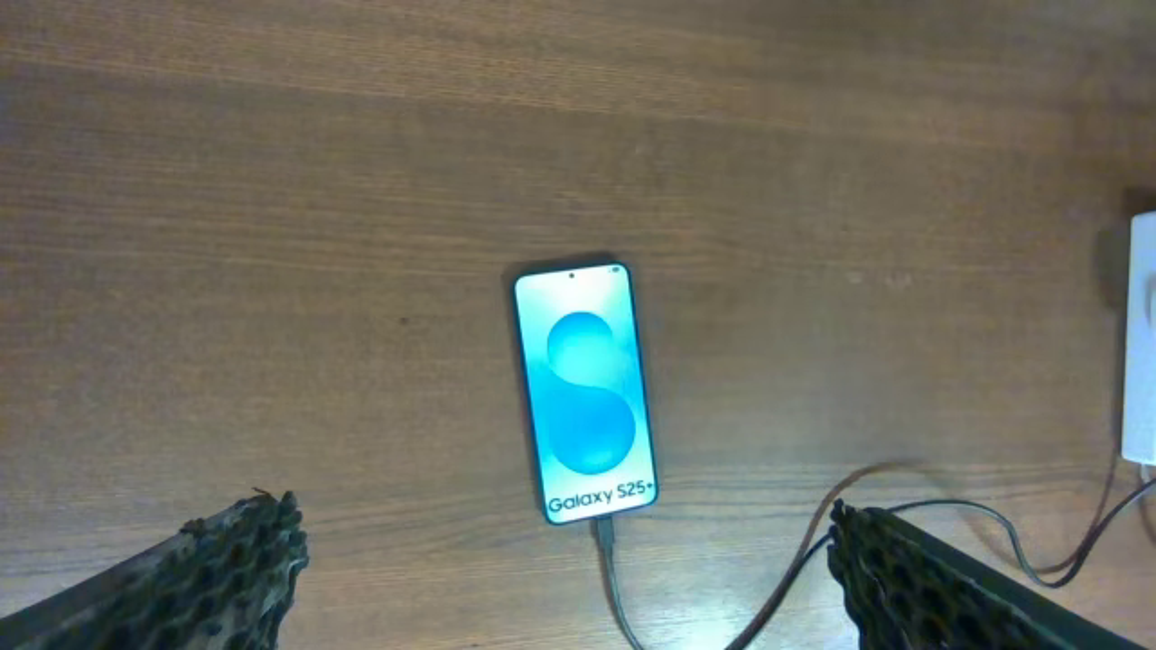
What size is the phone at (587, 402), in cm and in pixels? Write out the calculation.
Actual span ≈ 15.7 cm
Edge pixels: (569, 267), (603, 514)
Span in the image = √((603 - 569)² + (514 - 267)²) = 249 px
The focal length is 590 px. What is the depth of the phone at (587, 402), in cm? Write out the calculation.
Distance = focal length × actual span / span in the image = 590 × 15.7 / 249 = 37.2 cm
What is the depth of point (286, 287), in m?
0.334
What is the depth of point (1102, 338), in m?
0.479
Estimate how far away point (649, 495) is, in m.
0.378
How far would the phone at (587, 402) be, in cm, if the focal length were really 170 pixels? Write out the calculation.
Distance = focal length × actual span / span in the image = 170 × 15.7 / 249 = 10.7 cm
